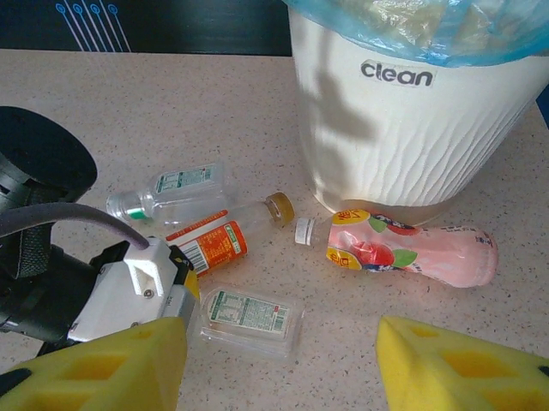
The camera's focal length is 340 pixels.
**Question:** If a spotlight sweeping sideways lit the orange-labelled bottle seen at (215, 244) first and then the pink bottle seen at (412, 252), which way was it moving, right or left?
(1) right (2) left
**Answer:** (1) right

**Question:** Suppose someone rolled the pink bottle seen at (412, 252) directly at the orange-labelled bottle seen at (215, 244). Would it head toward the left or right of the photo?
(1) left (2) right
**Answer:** (1) left

